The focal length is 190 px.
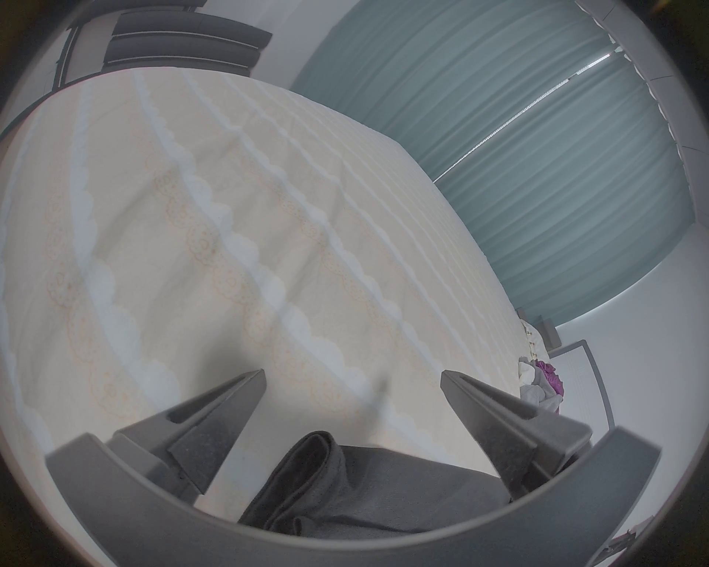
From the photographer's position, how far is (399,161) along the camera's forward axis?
24.65 inches

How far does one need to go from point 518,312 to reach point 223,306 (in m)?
1.998

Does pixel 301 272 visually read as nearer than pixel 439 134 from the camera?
Yes

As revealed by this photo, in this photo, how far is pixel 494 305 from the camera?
550mm

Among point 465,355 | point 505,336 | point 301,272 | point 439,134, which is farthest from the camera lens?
point 439,134

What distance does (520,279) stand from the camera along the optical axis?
125.3cm

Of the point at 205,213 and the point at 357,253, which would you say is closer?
the point at 205,213

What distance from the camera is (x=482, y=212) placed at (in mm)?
1190

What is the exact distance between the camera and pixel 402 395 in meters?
0.134

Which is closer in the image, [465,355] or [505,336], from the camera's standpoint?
[465,355]

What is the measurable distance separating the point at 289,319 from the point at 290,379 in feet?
0.108

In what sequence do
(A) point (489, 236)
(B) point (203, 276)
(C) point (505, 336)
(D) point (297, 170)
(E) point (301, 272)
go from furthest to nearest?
(A) point (489, 236) → (C) point (505, 336) → (D) point (297, 170) → (E) point (301, 272) → (B) point (203, 276)

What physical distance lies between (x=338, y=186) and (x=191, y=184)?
158 millimetres

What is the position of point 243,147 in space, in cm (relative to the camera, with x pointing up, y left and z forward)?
(12.9, 10.4, 14.1)

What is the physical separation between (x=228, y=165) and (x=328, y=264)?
0.380 feet

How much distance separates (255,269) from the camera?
10.4cm

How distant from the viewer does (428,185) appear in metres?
0.774

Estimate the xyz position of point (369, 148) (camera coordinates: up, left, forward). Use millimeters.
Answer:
(354, -40, 434)

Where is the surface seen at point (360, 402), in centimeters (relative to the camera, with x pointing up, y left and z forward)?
(-7.6, -0.4, 11.0)

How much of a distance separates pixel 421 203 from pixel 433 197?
29.7 cm

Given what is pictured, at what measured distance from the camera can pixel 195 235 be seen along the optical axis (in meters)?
0.087

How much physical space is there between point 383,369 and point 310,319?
0.222 ft

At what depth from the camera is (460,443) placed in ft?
0.490
